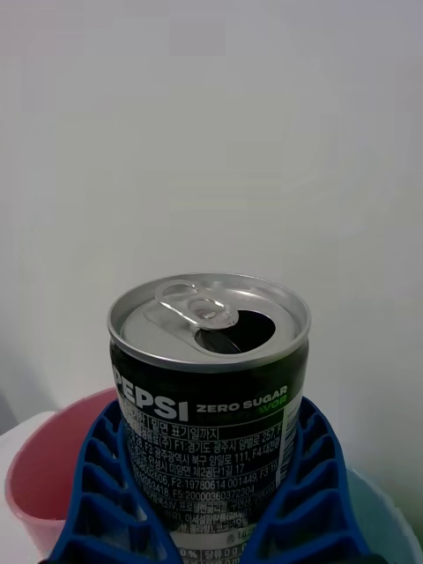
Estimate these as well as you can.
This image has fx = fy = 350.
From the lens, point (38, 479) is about 0.319m away.
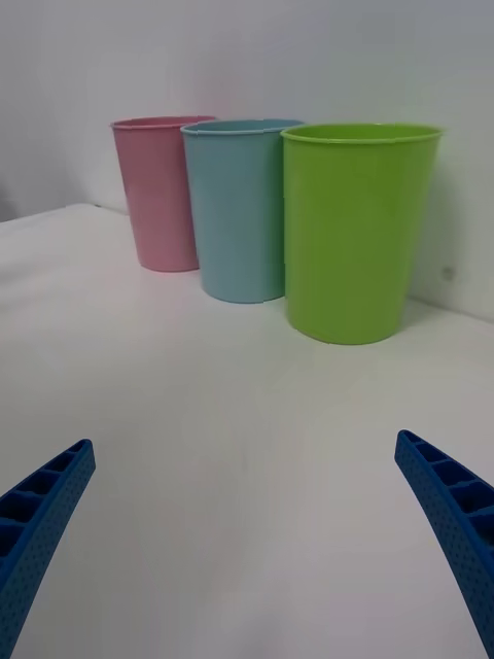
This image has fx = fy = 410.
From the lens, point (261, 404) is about 0.396m away.
